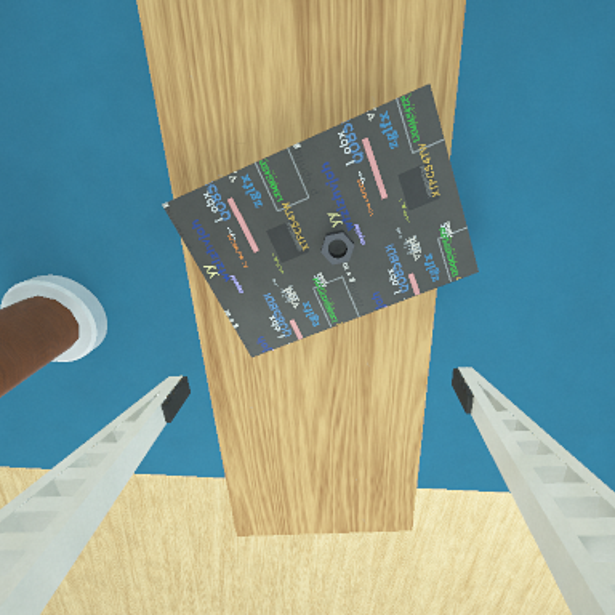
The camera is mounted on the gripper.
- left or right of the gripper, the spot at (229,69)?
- left
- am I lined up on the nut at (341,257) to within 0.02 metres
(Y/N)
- Y
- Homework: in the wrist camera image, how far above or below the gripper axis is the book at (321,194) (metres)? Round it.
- up 0.05 metres
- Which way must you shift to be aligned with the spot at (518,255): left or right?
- right
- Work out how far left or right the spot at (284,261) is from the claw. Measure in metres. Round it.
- left 0.04 metres
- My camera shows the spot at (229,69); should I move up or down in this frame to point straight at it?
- up
